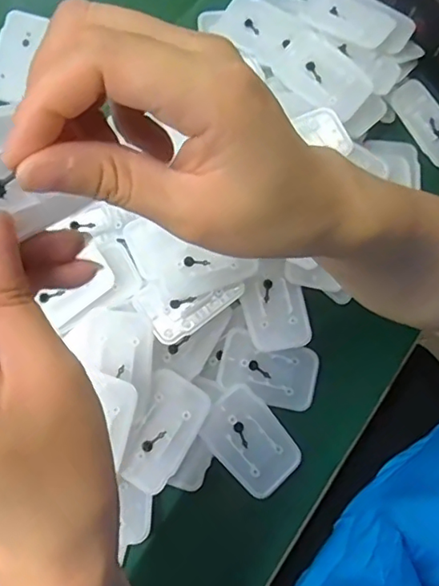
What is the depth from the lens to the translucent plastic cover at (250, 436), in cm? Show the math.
Edges: (213, 402), (286, 480)
Real size parallel to the image plane ≈ 6.9 cm
Size in the image = √((286 − 213)² + (480 − 402)²) = 107 px
Focal length ≈ 550 px
Distance from the camera = focal length × real size / size in the image = 550 × 6.9 / 107 = 35.5 cm
